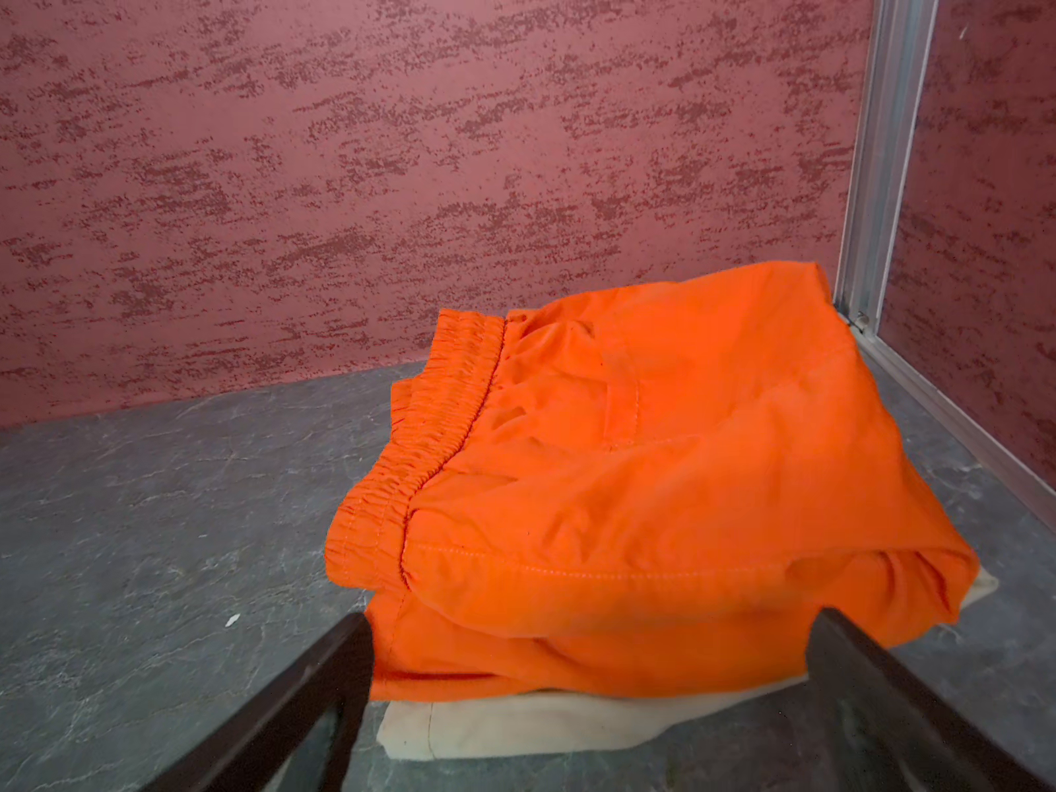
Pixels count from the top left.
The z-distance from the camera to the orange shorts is 19.8 cm.
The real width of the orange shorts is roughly 25.3 cm.
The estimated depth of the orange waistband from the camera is 27.9 cm.
